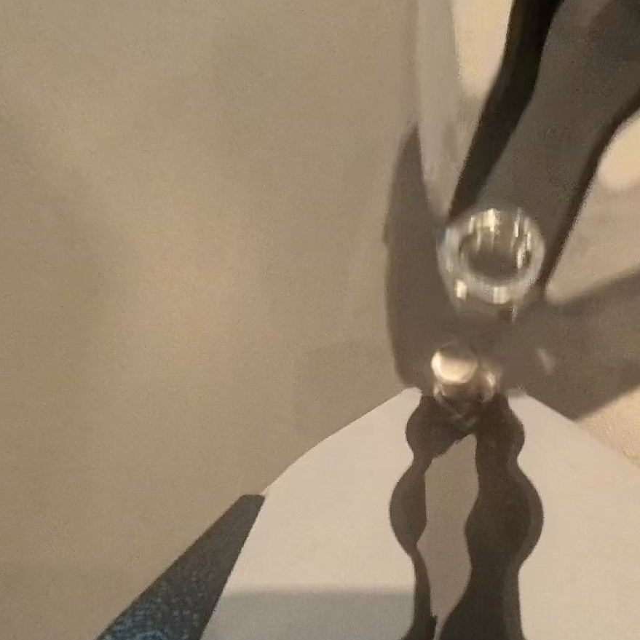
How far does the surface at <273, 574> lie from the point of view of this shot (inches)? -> 3.1
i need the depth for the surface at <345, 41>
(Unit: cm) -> 18.9
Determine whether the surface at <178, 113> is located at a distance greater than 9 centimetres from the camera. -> Yes.
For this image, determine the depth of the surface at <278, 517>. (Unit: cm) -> 9.1
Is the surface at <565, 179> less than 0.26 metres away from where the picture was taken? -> Yes.
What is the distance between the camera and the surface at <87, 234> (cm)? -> 19.6
